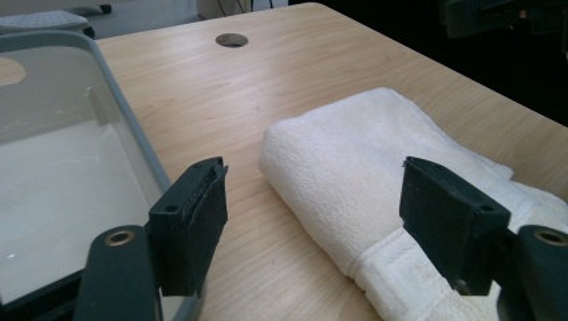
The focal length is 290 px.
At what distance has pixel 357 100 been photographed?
0.867 feet

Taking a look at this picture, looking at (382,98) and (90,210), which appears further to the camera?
(382,98)

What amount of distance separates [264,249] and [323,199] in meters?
0.06

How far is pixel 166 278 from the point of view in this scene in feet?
0.23

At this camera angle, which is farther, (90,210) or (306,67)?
(306,67)

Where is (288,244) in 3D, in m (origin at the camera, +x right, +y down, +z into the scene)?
(0.004, 0.063, 0.218)

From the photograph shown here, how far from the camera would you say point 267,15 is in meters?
0.52

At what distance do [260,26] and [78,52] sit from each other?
0.31 metres

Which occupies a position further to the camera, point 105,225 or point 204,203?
point 105,225

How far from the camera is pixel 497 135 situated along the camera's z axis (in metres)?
0.33

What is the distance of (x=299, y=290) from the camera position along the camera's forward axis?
19.5cm

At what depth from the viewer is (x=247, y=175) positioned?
0.851 ft

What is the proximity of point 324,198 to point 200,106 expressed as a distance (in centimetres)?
19.6

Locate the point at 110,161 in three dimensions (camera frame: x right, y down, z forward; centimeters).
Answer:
(-15.0, 0.1, 25.1)

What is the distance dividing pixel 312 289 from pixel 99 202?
173 millimetres

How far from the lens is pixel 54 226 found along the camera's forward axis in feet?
0.68

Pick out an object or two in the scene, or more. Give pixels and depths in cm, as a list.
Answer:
- towel (375, 175): 19.9 cm

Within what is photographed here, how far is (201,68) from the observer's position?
376 millimetres
